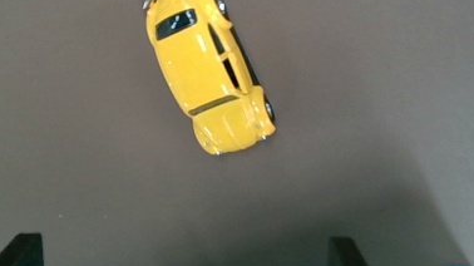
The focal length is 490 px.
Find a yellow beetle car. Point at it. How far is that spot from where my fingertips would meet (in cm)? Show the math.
Where the fingertips would meet: pixel (190, 247), depth ~ 16.4 cm
Yellow beetle car: pixel (207, 69), depth ~ 26.1 cm
Ahead = object depth - fingertip depth = 26.1 - 16.4 = 9.7 cm
Right of the fingertips ~ 0.3 cm
Down from the fingertips ~ -6.0 cm
Distance = sqrt(ahead**2 + right**2 + down**2) = sqrt(9.7**2 + 0.3**2 + (-6.0)**2) = 11.4 cm
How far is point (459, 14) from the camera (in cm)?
26.4
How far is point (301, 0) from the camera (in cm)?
27.9
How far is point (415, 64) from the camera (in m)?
0.275
